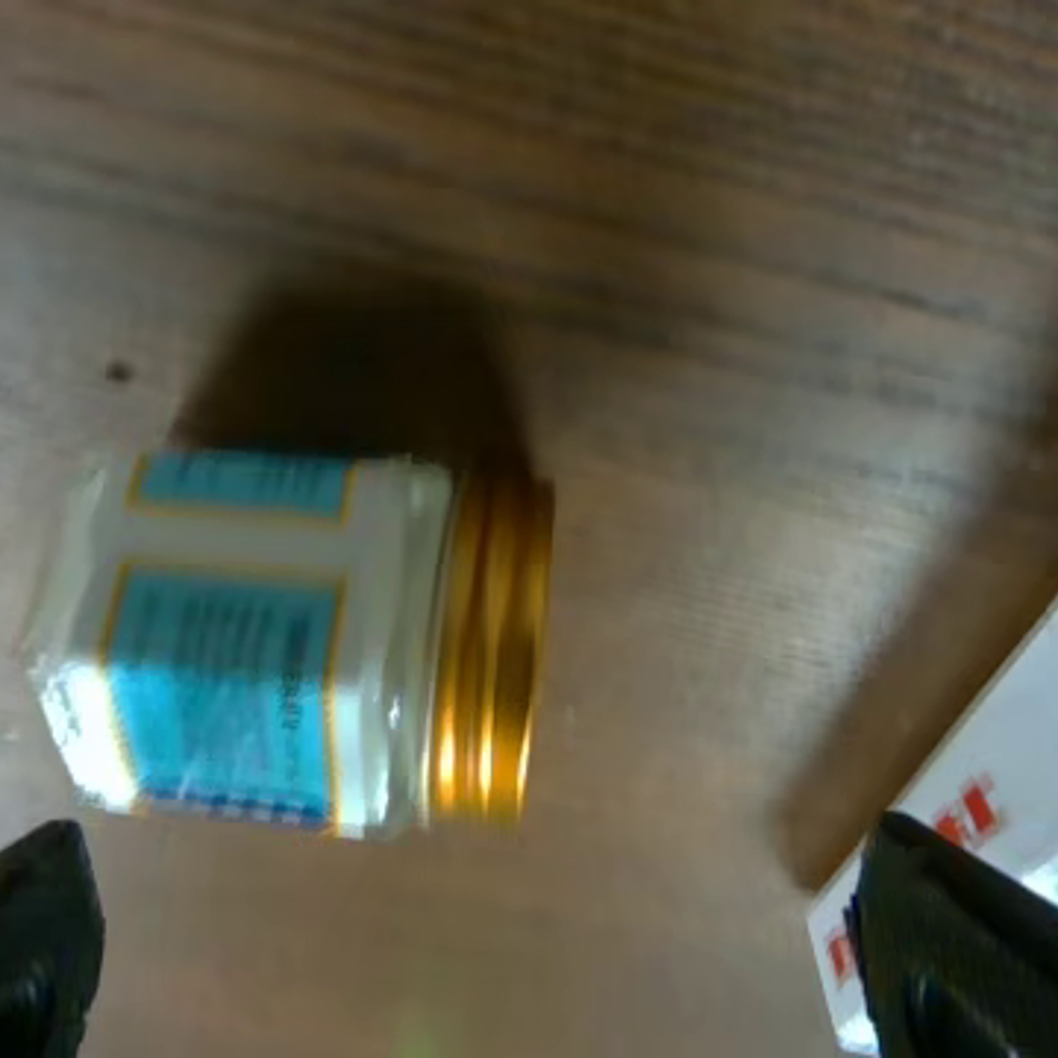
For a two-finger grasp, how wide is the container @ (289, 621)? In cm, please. roughly 4.9 centimeters
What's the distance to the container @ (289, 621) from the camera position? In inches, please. 3.5 inches, roughly.
